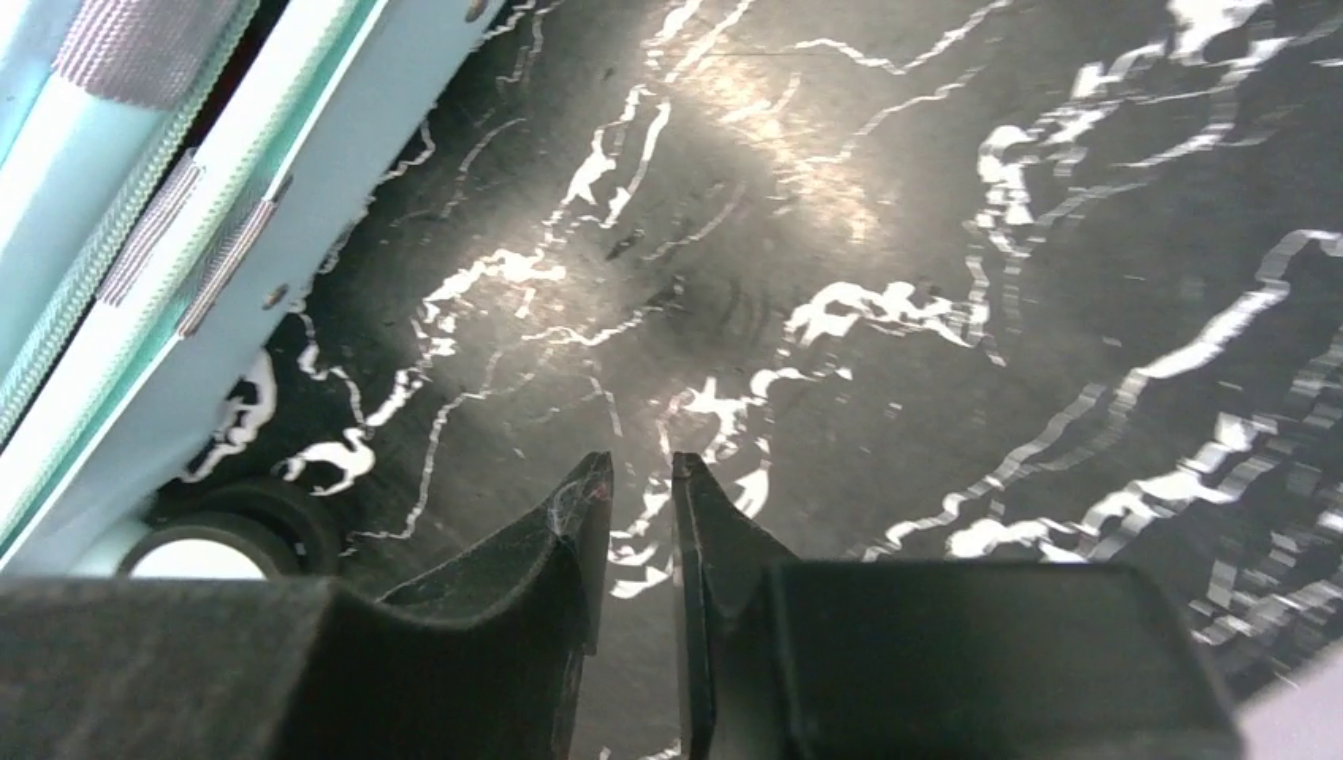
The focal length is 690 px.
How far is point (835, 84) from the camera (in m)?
0.211
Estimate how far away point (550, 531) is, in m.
0.098
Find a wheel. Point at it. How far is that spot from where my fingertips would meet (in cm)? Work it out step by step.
Where the fingertips would meet: at (636, 468), depth ≈ 14.9 cm
Wheel: at (211, 545), depth ≈ 24.5 cm
Forward = object depth − fingertip depth = 24.5 − 14.9 = 9.6 cm
Right of the fingertips ≈ -15.9 cm
Down from the fingertips ≈ 4.0 cm
Straight-line distance = √(forward² + right² + down²) = √(9.6² + (-15.9)² + 4.0²) = 19.0 cm
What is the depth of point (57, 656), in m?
0.031
